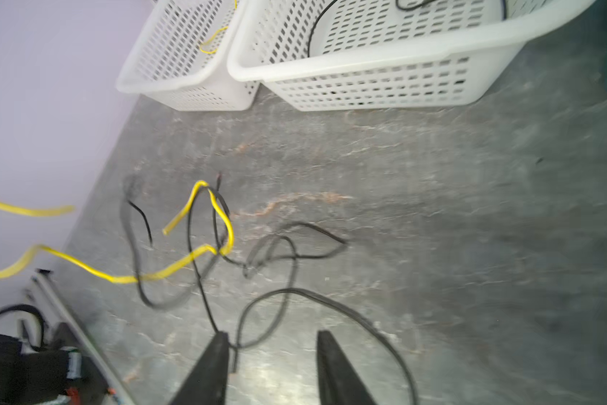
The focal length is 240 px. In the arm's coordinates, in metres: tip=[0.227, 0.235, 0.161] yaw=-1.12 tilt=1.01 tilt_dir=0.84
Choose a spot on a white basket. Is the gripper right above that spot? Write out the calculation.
White basket: at (428, 56)
Spot straight below the gripper: (356, 333)
Gap right in the picture: about 0.089 m
Gap up in the picture: about 0.149 m
Picture right, in the arm's axes = (cos(yaw), sin(yaw)) = (cos(-1.12), sin(-1.12)) = (0.436, -0.900)
Picture up, in the arm's axes = (-sin(yaw), cos(yaw)) = (0.900, 0.436)
Move = gap right * picture right + gap up * picture up = 0.089 * (0.436, -0.900) + 0.149 * (0.900, 0.436) = (0.173, -0.015) m
Goal = tip + move = (0.227, 0.235) + (0.173, -0.015) = (0.400, 0.220) m
Distance to move = sqrt(0.173^2 + (-0.015)^2) = 0.174 m
Lined up (within 0.02 m)? 0.174 >= 0.02, so no
